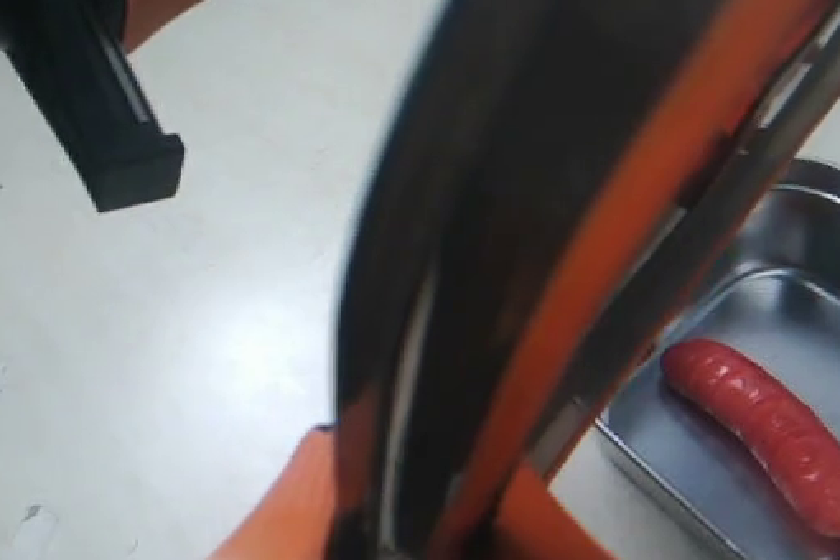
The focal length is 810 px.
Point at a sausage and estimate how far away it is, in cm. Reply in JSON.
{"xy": [768, 432], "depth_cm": 31.5}
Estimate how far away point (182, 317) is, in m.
0.46
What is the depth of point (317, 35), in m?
0.61
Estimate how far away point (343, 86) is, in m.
0.56
